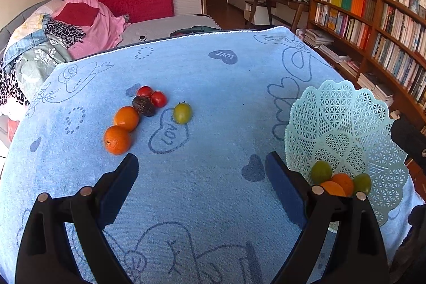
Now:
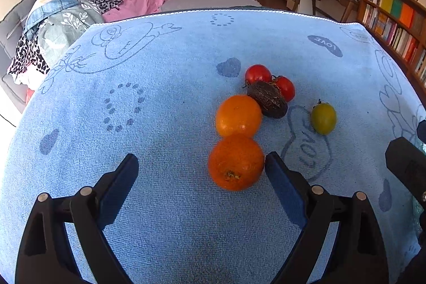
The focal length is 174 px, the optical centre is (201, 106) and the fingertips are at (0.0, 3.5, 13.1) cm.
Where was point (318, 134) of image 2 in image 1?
[180, 124]
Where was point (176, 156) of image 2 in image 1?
[96, 141]
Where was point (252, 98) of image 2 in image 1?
[132, 107]
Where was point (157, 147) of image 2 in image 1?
[88, 138]
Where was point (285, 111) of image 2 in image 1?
[153, 112]
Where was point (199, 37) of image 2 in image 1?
[122, 71]
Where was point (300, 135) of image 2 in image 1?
[166, 126]
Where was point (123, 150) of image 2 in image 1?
[73, 142]
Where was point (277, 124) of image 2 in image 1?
[153, 121]
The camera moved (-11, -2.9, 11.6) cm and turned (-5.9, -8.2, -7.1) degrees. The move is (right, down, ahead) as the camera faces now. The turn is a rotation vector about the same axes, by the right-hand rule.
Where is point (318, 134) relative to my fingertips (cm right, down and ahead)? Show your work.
Match in image 1: (180, 124)
Lens distortion: too large to triangulate
Estimated depth ~ 14.2 cm
Right of the camera ~ 11.5 cm
Down from the camera ~ 2.7 cm
Offset = (right, down, depth) - fingertips = (11.5, 2.7, 14.2) - (0.0, 3.5, 13.1) = (11.5, -0.8, 1.1) cm
Between the fingers? no
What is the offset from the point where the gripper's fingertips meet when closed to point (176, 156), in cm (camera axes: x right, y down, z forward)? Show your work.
Match in image 1: (96, 141)
Lens distortion: too large to triangulate
Estimated depth ~ 13.6 cm
Right of the camera = (x - centre x) * depth / focal length = (176 - 201) * 13.6 / 174 = -2.0 cm
Down from the camera = (y - centre y) * depth / focal length = (156 - 106) * 13.6 / 174 = 3.9 cm
Offset = (right, down, depth) - fingertips = (-2.0, 3.9, 13.6) - (0.0, 3.5, 13.1) = (-2.0, 0.4, 0.5) cm
Between the fingers? yes
